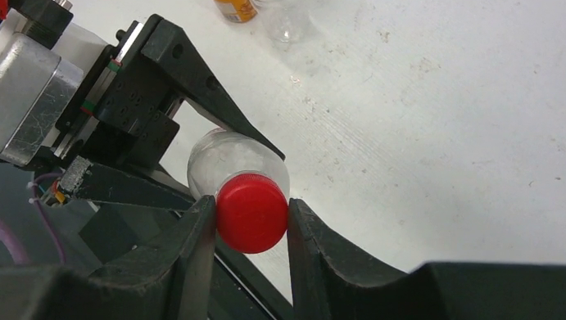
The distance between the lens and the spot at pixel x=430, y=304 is 3.6 cm.
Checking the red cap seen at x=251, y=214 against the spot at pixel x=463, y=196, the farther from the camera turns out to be the spot at pixel x=463, y=196.
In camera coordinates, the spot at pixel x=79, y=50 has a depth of 15.5 cm.
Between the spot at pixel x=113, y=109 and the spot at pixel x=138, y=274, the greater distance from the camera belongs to the spot at pixel x=113, y=109.
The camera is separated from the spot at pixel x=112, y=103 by 17.2 cm.
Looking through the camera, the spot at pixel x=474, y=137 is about 46.0 cm away.
